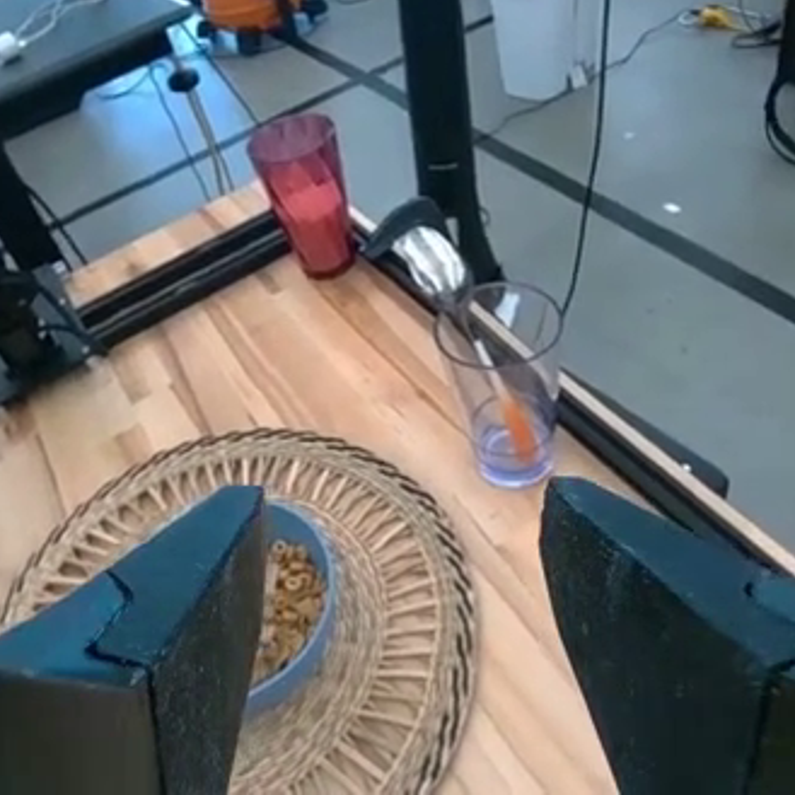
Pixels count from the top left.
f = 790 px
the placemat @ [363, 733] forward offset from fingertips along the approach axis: 0.29 m
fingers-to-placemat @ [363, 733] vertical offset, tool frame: 0.34 m down
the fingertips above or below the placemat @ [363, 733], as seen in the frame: above
